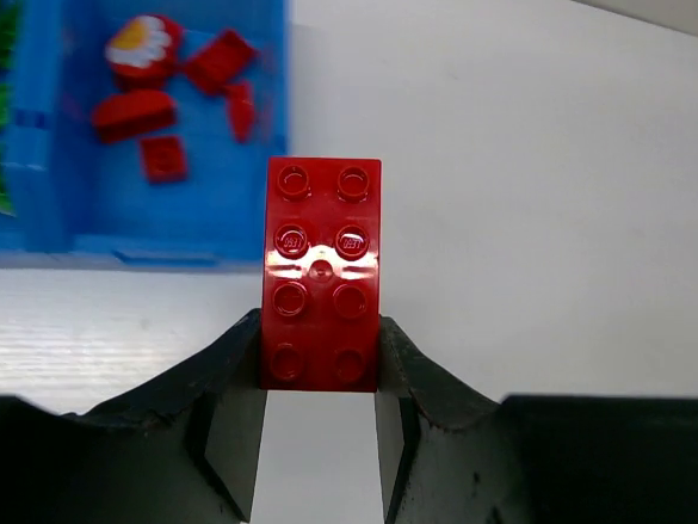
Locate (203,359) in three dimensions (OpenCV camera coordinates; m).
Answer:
(-0.031, 0.021, 0.100)

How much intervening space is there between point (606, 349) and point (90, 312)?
0.490 metres

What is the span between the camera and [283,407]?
0.377 metres

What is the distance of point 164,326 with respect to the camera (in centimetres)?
36.3

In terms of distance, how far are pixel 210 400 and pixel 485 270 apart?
1.373 feet

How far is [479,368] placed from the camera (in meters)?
0.439

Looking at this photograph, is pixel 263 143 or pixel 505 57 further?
pixel 505 57

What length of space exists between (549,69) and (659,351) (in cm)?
34.2

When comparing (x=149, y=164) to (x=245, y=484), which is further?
(x=149, y=164)

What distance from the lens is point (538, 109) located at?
21.11 inches

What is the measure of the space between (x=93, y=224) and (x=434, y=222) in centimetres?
29.9

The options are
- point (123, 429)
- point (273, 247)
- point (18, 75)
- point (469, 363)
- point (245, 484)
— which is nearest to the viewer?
point (123, 429)

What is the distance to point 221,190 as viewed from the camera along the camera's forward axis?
398 millimetres

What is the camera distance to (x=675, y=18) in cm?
62.0

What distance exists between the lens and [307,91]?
0.449 metres

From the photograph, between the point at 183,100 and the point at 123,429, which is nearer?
the point at 123,429

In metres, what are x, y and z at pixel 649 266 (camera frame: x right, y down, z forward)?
(0.342, 0.006, 0.534)

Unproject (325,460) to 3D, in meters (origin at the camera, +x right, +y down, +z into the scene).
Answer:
(-0.020, 0.162, 0.378)

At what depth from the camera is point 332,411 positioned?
15.30 inches

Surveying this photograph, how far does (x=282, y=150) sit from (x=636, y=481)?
29.9 centimetres

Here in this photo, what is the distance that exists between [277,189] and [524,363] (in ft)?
1.302

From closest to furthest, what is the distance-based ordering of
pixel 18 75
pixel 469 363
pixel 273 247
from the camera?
1. pixel 273 247
2. pixel 18 75
3. pixel 469 363

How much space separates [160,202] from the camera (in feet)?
1.251
